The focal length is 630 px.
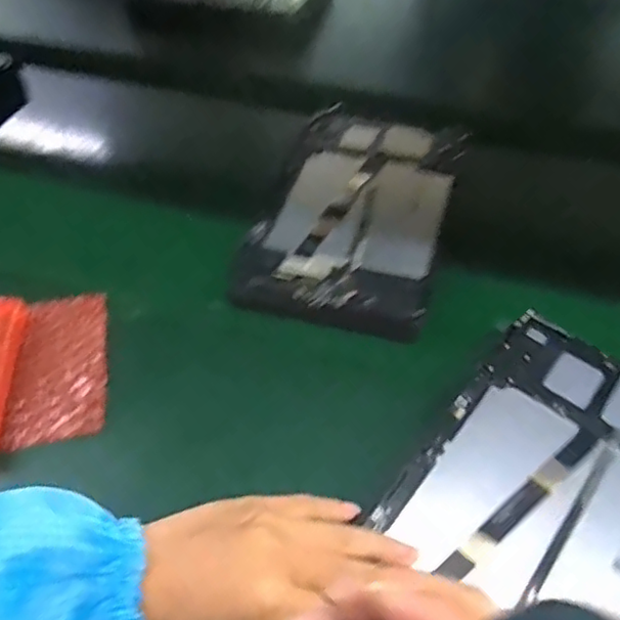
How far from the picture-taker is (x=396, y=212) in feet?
1.670

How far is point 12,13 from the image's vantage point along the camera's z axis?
3.178 ft

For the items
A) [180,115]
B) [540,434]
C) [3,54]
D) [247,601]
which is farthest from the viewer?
[180,115]

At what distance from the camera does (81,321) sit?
468 millimetres

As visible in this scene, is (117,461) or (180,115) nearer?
(117,461)

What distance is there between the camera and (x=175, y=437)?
535 millimetres

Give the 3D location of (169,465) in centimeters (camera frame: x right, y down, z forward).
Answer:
(-12.0, 13.2, 53.4)

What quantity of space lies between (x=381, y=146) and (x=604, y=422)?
0.312 meters

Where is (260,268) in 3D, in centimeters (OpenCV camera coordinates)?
(-3.8, -3.2, 48.2)

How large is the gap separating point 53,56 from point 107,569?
63.7cm

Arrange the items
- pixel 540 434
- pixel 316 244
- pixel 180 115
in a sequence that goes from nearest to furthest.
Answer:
pixel 540 434 < pixel 316 244 < pixel 180 115

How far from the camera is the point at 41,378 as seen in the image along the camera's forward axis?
441 mm

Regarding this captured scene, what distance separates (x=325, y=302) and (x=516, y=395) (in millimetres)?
148

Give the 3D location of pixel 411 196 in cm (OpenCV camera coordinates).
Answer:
(8.5, -9.4, 52.2)

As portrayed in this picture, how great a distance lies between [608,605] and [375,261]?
0.867ft

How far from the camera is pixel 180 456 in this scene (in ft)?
1.758

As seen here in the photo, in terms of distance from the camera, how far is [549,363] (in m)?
0.402

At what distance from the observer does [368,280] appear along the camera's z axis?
0.466 meters

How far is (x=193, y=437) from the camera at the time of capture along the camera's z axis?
53.6 centimetres

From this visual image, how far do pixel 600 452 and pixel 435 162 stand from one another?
293mm

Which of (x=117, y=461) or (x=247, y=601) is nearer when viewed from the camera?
(x=247, y=601)

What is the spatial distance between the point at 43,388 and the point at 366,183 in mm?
304
